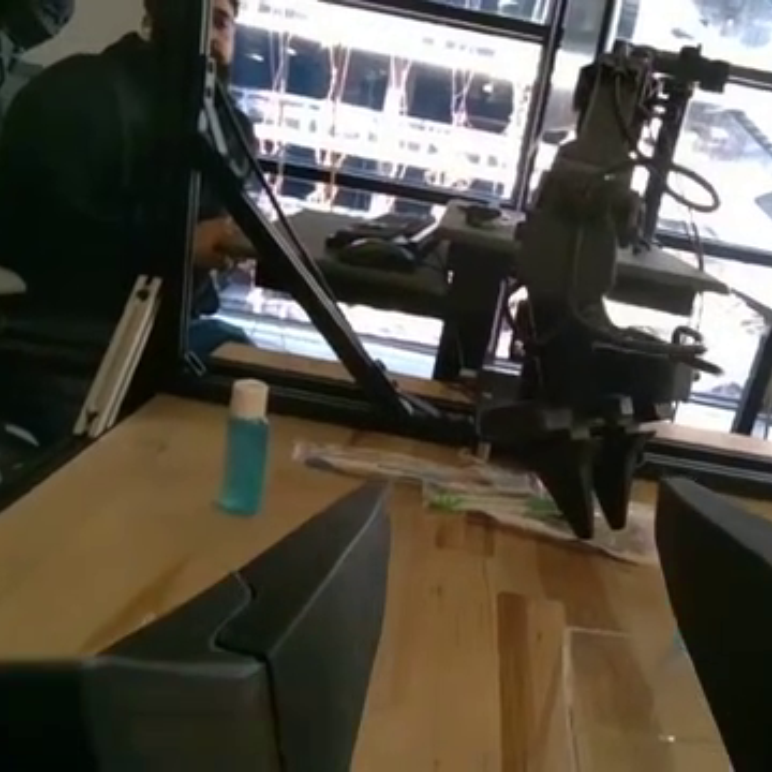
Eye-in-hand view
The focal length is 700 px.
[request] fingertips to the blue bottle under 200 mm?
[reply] nope
